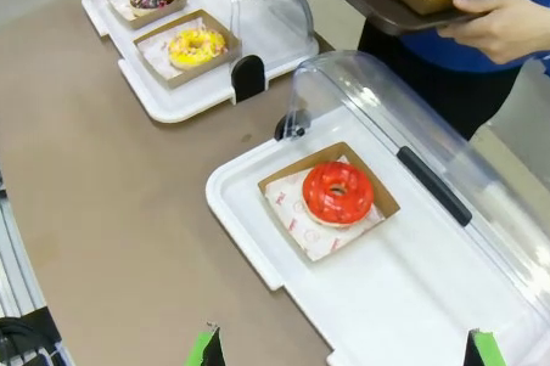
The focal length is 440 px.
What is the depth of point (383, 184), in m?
0.578
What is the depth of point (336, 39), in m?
2.050
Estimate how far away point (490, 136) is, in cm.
185.6
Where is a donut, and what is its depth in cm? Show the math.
Location: (338, 195)
Opposite edges: (303, 194), (372, 194)
Size in the image = 372 - 303 = 69 px
True size ~ 9.0 cm
Depth = focal length * true size / size in the image = 440 * 9.0 / 69 = 57.4 cm
